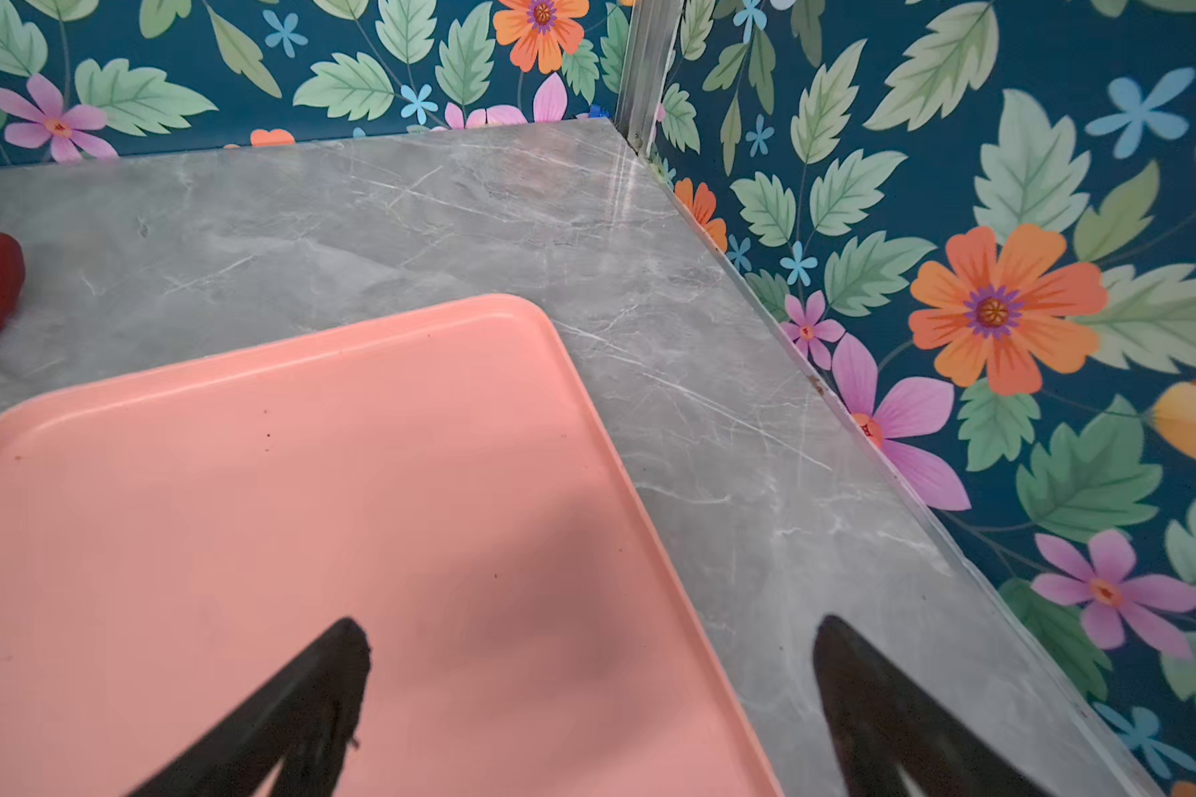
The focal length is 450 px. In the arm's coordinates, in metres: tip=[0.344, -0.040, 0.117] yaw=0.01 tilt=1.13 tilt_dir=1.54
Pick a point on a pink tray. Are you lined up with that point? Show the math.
Pink tray: pixel (384, 473)
Where the gripper would land if it went straight down: (559, 692)
Gap right in the picture ≈ -0.087 m
Gap up in the picture ≈ 0.083 m
Picture right, in the arm's axes = (cos(yaw), sin(yaw)) = (cos(0.01), sin(0.01)) = (1.000, 0.010)
Picture up, in the arm's axes = (-sin(yaw), cos(yaw)) = (-0.010, 1.000)
Move = gap right × picture right + gap up × picture up = -0.087 × (1.000, 0.010) + 0.083 × (-0.010, 1.000) = (-0.088, 0.082) m
Target = tip + move = (0.344, -0.040) + (-0.088, 0.082) = (0.256, 0.042) m
Length of the move = √((-0.088)² + 0.082²) = 0.120 m
Lined up (within 0.02 m)? 0.120 ≥ 0.02, so no
